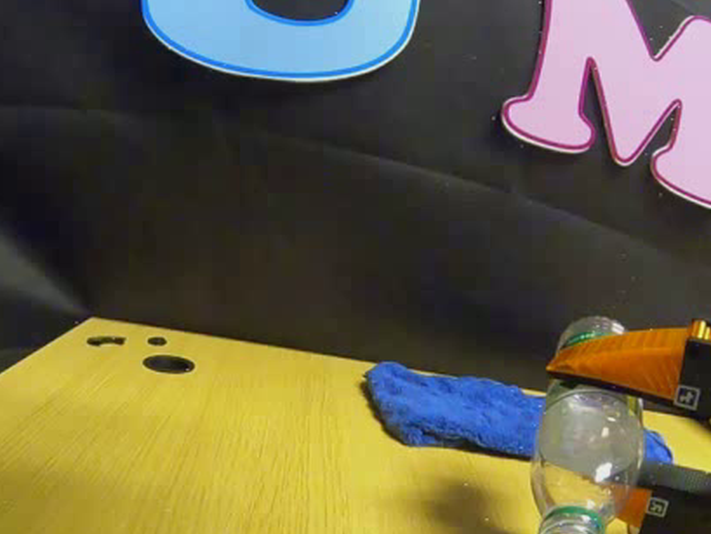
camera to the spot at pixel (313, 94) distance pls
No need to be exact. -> around 0.57 m
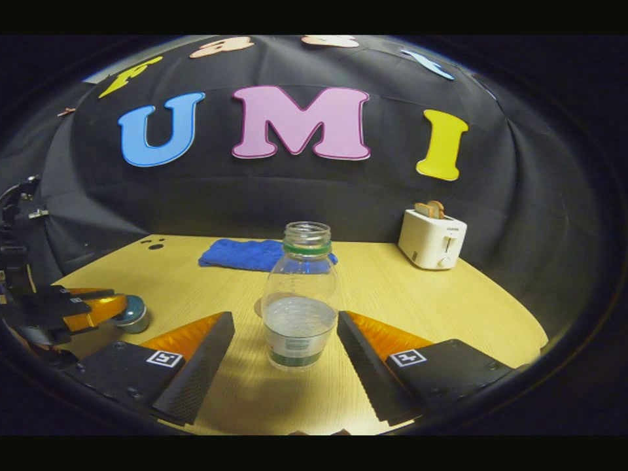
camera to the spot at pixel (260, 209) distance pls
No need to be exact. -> around 0.69 m
